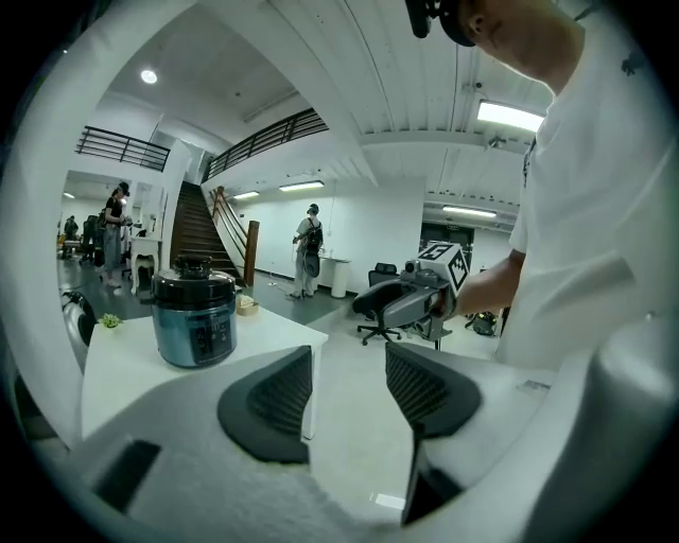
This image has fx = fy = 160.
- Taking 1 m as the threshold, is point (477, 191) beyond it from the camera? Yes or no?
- Yes.
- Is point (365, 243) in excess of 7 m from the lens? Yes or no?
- No.
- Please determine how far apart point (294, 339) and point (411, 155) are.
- 2.89 m.
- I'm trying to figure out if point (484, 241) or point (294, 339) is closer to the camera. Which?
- Point (294, 339).
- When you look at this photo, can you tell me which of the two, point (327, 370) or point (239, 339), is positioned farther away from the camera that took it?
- Point (327, 370).
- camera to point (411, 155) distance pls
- 2.13 m.
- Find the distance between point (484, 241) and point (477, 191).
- 2.08 m.
